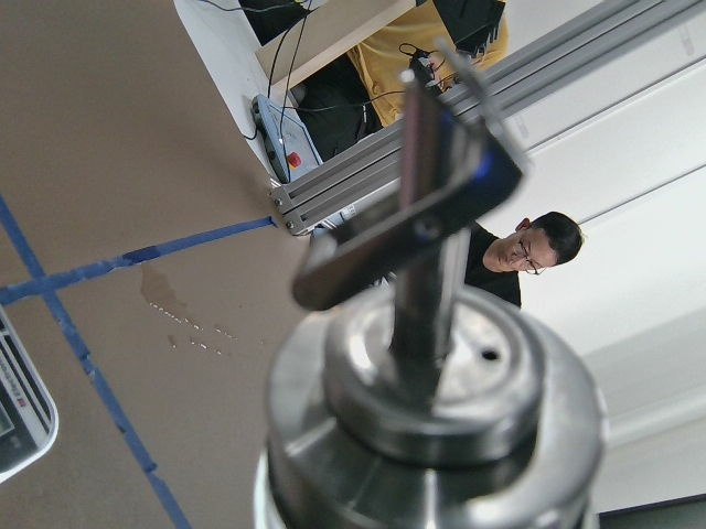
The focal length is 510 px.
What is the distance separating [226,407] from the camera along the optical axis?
39.9 cm

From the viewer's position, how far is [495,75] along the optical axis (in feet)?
1.862

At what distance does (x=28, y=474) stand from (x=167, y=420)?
0.100 m

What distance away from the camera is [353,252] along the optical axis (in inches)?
4.80

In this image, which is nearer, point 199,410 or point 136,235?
point 199,410

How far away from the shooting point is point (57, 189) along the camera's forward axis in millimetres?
347

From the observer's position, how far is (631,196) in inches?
92.10

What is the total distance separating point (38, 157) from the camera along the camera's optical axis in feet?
1.127

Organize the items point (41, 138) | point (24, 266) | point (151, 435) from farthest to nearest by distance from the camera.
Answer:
point (41, 138) > point (151, 435) > point (24, 266)

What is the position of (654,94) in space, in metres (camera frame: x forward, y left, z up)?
(2.242, -1.324, 0.744)

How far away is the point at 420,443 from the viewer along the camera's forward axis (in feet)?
0.364

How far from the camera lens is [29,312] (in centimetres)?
28.6

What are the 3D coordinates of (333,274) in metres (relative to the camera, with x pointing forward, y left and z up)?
(0.125, 0.005, -0.003)

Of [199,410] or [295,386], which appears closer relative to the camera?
[295,386]

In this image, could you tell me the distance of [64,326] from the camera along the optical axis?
0.303 m

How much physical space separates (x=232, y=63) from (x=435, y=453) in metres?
1.112

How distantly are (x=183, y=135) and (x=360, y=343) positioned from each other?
47.0cm

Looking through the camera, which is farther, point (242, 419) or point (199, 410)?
point (242, 419)

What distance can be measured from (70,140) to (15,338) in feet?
0.616

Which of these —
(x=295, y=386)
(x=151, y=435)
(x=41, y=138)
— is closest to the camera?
(x=295, y=386)

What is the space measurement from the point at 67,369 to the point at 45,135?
0.176 m

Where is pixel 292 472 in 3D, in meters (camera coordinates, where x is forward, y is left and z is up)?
(0.117, 0.014, -0.048)

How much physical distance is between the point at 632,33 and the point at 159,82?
49.8 cm
